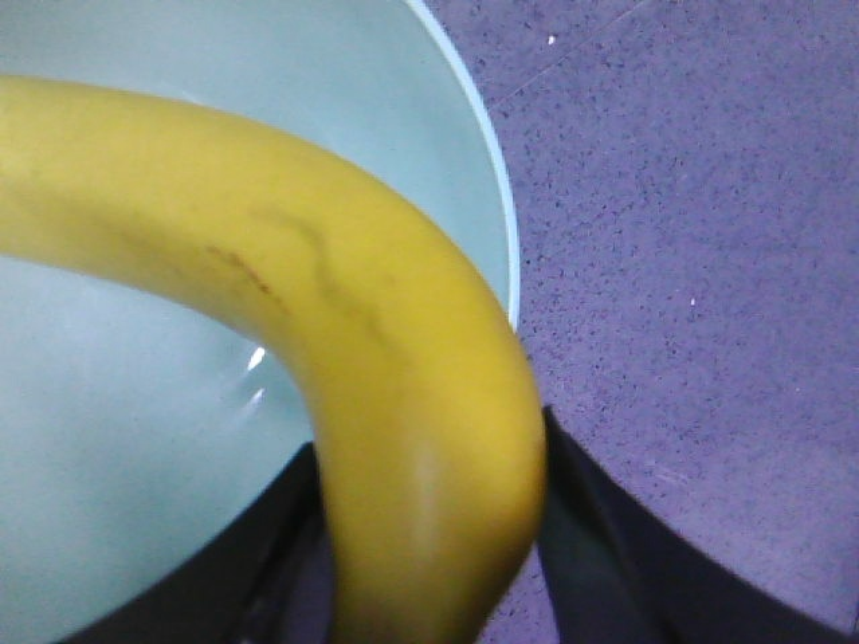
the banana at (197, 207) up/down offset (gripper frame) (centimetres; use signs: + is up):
4.8
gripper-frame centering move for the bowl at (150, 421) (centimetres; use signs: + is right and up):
[-9.5, -4.3]
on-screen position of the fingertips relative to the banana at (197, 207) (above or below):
below
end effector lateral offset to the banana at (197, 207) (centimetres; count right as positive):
-4.0
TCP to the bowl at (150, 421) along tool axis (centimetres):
9.5
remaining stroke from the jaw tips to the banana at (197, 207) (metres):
0.009
